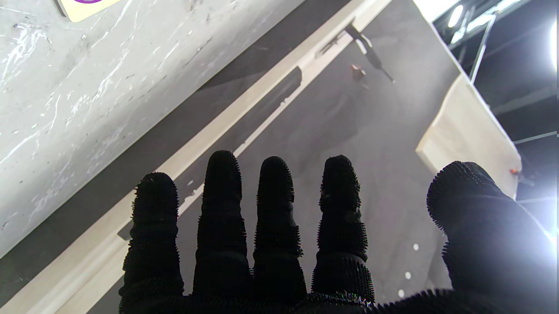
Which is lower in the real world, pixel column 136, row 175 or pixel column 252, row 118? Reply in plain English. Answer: Pixel column 136, row 175 is lower.
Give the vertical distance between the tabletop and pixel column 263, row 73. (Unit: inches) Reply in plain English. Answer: It's 2.8 inches up.
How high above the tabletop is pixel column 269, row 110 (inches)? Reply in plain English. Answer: Its height is 6.0 inches.
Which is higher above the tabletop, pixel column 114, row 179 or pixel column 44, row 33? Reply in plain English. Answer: Pixel column 114, row 179 is higher.
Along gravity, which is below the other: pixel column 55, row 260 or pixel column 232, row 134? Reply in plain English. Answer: It's pixel column 55, row 260.
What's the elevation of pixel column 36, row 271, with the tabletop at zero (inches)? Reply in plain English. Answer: It's 2.0 inches up.
